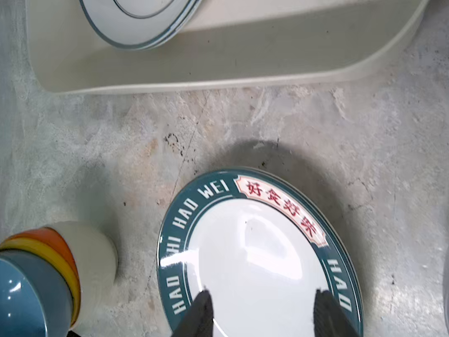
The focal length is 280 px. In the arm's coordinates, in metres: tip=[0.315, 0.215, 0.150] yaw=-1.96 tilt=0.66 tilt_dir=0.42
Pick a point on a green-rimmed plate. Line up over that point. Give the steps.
Green-rimmed plate: pixel (249, 244)
Spot straight below the gripper: (348, 208)
Offset right in the picture ≈ -0.087 m
Offset up in the picture ≈ -0.040 m
Picture right, in the arm's axes = (cos(yaw), sin(yaw)) = (cos(-1.96), sin(-1.96)) = (-0.379, -0.925)
Picture up, in the arm's axes = (-sin(yaw), cos(yaw)) = (0.925, -0.379)
Move = offset right × picture right + offset up × picture up = -0.087 × (-0.379, -0.925) + (-0.040) × (0.925, -0.379) = (-0.004, 0.096) m
New position = tip + move = (0.315, 0.215) + (-0.004, 0.096) = (0.311, 0.311) m
Distance to move = √((-0.004)² + 0.096²) = 0.096 m
Lined up before the move (within 0.02 m)? 0.096 ≥ 0.02, so no
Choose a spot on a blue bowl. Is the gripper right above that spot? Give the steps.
Blue bowl: pixel (16, 292)
Spot straight below the gripper: (348, 208)
Offset right in the picture ≈ -0.319 m
Offset up in the picture ≈ -0.099 m
Picture right, in the arm's axes = (cos(yaw), sin(yaw)) = (cos(-1.96), sin(-1.96)) = (-0.379, -0.925)
Picture up, in the arm's axes = (-sin(yaw), cos(yaw)) = (0.925, -0.379)
Move = offset right × picture right + offset up × picture up = -0.319 × (-0.379, -0.925) + (-0.099) × (0.925, -0.379) = (0.029, 0.333) m
New position = tip + move = (0.315, 0.215) + (0.029, 0.333) = (0.344, 0.548) m
Distance to move = √(0.029² + 0.333²) = 0.334 m
Lined up (within 0.02 m)? 0.334 ≥ 0.02, so no
